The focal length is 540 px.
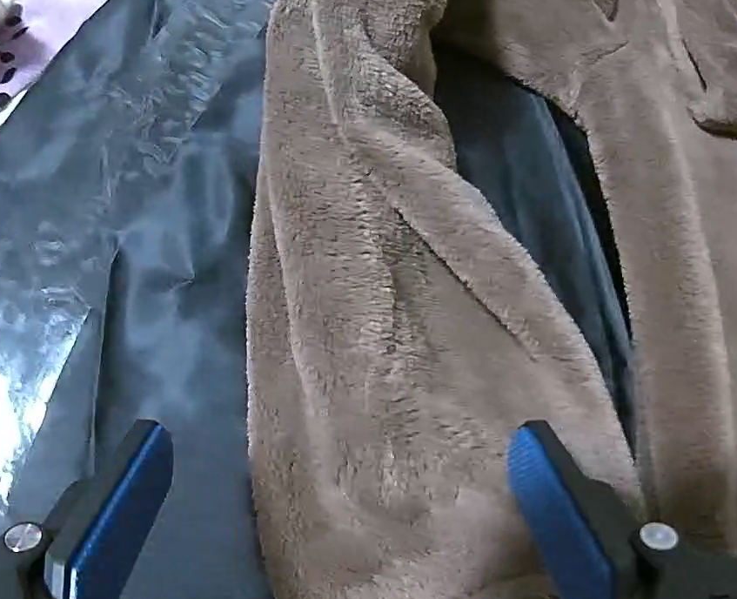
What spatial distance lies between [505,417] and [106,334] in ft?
0.42

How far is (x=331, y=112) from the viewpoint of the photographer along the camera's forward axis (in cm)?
15.0

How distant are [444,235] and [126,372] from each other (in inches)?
4.26

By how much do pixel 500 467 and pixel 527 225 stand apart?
9.5 centimetres

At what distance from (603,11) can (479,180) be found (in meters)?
0.13

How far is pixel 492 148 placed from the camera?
201mm

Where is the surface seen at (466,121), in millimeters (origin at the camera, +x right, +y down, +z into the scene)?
(40, -71, 205)

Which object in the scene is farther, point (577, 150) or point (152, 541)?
point (577, 150)

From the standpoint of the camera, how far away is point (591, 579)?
71mm

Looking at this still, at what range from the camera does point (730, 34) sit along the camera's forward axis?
221 mm

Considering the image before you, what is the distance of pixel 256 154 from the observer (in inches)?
7.66

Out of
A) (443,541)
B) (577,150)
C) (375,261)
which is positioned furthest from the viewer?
(577,150)

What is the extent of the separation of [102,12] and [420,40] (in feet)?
0.62

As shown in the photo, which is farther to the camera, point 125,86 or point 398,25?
point 125,86

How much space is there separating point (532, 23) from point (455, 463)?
0.618 ft

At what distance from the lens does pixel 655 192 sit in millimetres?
177

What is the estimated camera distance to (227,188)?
188 millimetres

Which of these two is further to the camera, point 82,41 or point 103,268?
point 82,41

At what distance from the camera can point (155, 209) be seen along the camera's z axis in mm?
185

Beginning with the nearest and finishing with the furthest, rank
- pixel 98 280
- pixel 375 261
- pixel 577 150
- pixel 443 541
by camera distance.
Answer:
pixel 443 541 → pixel 375 261 → pixel 98 280 → pixel 577 150

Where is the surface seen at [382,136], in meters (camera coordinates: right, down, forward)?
(0.004, -0.047, 0.149)

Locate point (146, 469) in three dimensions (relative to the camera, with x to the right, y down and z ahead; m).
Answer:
(-0.042, 0.033, 0.093)

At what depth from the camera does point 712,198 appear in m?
0.19
